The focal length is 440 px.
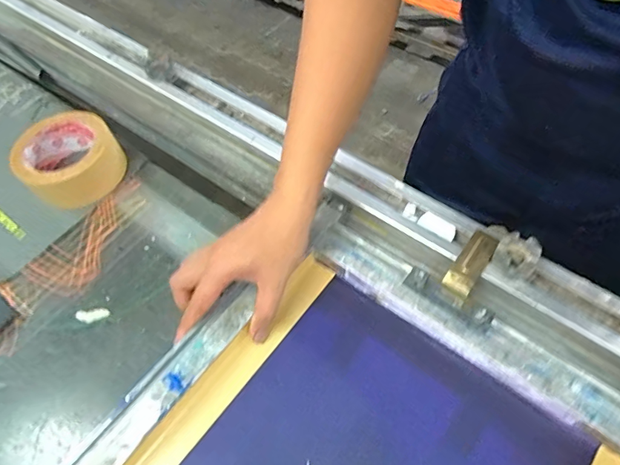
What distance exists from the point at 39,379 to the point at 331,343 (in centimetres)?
27.0

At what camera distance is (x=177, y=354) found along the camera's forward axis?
390mm

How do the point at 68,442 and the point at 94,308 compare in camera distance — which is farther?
the point at 94,308

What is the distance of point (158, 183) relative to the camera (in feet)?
1.741

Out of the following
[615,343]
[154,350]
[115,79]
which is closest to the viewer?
[615,343]

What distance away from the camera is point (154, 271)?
0.469m

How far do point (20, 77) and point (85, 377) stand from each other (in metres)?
0.488

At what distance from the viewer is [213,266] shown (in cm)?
38.1

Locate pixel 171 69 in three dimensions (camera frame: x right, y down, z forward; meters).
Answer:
(-0.182, -0.215, 0.586)

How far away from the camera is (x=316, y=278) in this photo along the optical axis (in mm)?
444

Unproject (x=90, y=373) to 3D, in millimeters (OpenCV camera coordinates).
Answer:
(-203, 131, 418)

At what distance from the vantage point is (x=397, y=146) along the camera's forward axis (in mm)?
1695

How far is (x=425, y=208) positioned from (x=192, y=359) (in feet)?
0.881

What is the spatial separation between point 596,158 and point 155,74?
536 millimetres

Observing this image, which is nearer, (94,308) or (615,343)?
(615,343)

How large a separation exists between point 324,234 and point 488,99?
23.4 cm

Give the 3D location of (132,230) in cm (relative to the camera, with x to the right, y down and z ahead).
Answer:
(-19.6, -0.2, 49.8)

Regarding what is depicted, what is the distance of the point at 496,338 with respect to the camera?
370 millimetres

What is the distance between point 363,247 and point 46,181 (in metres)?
0.343

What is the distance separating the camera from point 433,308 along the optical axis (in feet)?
1.273

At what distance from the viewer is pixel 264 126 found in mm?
564

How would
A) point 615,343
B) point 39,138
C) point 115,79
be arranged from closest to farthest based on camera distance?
point 615,343
point 39,138
point 115,79

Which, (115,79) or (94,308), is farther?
(115,79)
